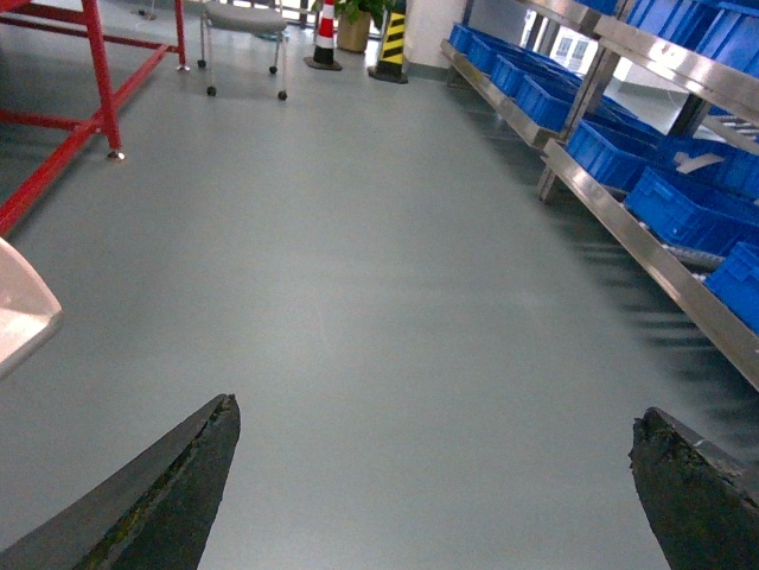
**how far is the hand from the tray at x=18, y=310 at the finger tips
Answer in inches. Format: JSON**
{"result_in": 8}

